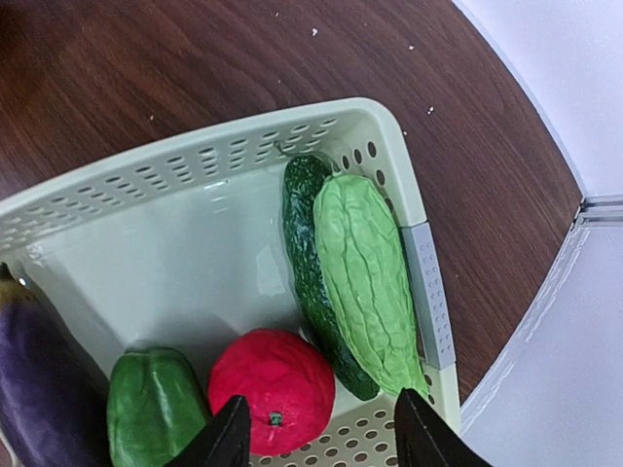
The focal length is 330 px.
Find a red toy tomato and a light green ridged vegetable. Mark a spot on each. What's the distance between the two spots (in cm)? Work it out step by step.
Red toy tomato: at (269, 367), depth ≈ 15.3 cm
Light green ridged vegetable: at (357, 238), depth ≈ 14.3 cm
Gap across the image ≈ 7.6 cm
Depth gap = 15.3 - 14.3 = 1.0 cm
Distance = √(gap across the image² + depth gap²) = √(7.6² + 1.0²) = 7.7 cm
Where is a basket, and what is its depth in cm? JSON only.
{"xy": [152, 243], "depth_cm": 19.0}
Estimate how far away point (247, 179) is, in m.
0.207
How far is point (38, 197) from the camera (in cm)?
10.4
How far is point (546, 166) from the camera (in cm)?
29.5
